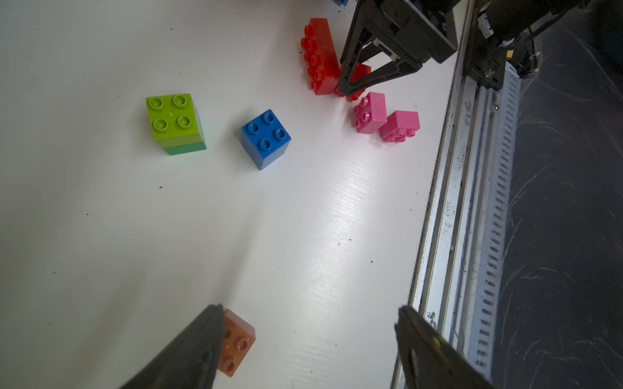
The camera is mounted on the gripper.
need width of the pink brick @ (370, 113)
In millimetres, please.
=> 36 millimetres
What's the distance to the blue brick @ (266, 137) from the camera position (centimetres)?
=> 18.9 centimetres
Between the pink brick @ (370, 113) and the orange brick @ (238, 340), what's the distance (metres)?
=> 0.234 metres
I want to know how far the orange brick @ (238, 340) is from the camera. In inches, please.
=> 6.6 inches
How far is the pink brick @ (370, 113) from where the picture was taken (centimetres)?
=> 23.5 centimetres
